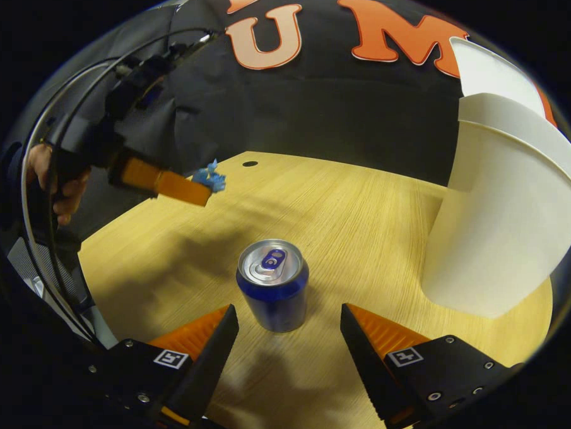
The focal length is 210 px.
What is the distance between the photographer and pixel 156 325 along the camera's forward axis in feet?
0.610

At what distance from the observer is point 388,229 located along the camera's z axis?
0.318 m

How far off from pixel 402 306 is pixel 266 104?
2.152 feet

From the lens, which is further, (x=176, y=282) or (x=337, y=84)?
(x=337, y=84)

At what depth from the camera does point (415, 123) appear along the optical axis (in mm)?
364

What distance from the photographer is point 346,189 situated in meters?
0.443

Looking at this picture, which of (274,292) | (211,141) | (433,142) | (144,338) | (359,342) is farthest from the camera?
(211,141)

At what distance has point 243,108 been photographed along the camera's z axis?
1.970 feet

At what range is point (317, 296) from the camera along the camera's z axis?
226 millimetres

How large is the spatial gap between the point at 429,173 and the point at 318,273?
445 millimetres

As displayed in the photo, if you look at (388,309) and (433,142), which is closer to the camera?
(388,309)

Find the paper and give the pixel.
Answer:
[209, 175]

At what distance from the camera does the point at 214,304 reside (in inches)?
8.65

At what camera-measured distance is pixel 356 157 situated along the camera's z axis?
0.539m

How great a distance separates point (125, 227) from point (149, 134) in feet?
1.384

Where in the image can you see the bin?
(502,224)

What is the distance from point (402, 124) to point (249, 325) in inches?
21.33

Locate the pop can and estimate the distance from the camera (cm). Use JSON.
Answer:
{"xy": [273, 284], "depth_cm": 13.8}

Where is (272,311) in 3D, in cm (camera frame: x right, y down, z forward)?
(-1.1, 9.1, 15.1)

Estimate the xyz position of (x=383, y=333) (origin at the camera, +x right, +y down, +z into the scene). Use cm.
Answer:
(5.9, 7.9, 9.1)
